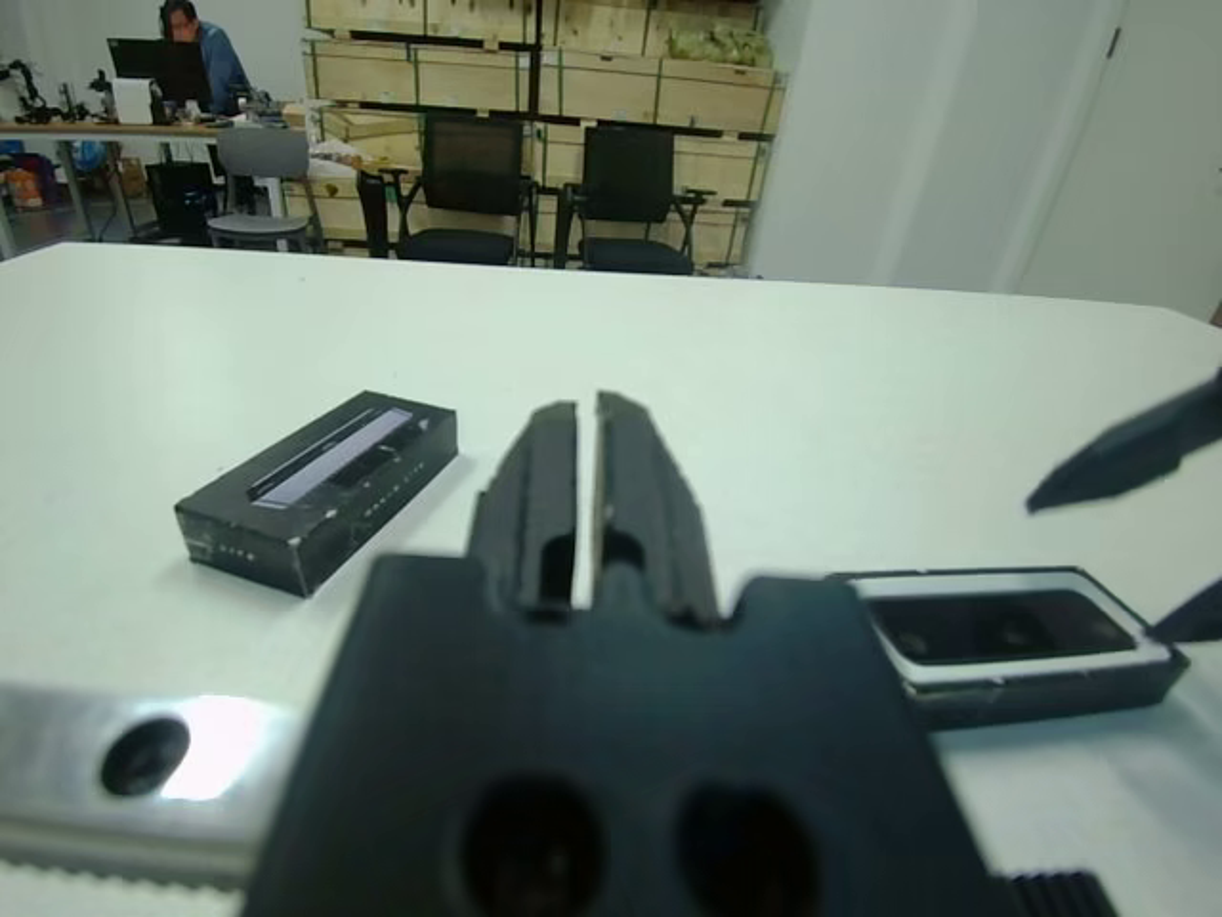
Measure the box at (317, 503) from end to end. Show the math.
Physical span ≈ 11.7 cm
Endpoints: (213, 566), (455, 420)
Span in pixels = √((455 − 213)² + (566 − 420)²) = 283 px
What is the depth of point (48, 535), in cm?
21.5
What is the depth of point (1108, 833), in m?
0.14
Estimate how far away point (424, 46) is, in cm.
195.7
